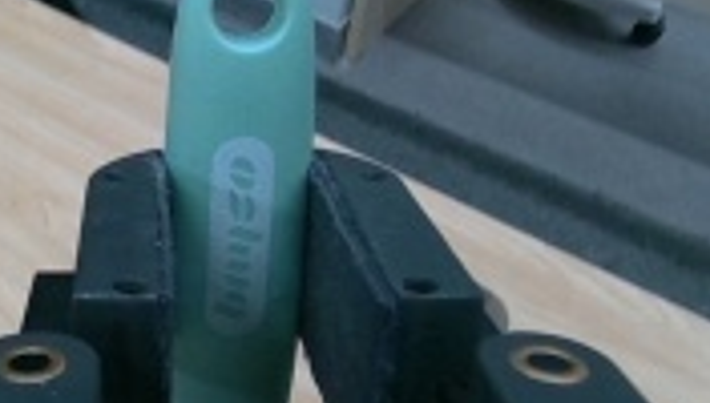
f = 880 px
Operator: Range to the green spatula located at (235, 272)?
Robot: About 10.6 centimeters
Operator: Find the depth of the spot at (10, 324).
Robot: About 45.5 centimeters
Operator: closer to camera: the spot at (639, 18) or the spot at (348, 340)?
Robot: The spot at (348, 340)
Operator: Guess how far the spot at (433, 38) is from the lens.
Robot: About 184.5 centimeters
Operator: How far off is the spot at (284, 259) from whoever took this picture?
Robot: About 10.7 centimeters
Operator: what is distance of the spot at (336, 94) to the camera
Robot: About 165.6 centimeters
Operator: How far does the spot at (143, 70) lie from the point of view of this shot?
Robot: About 64.2 centimeters
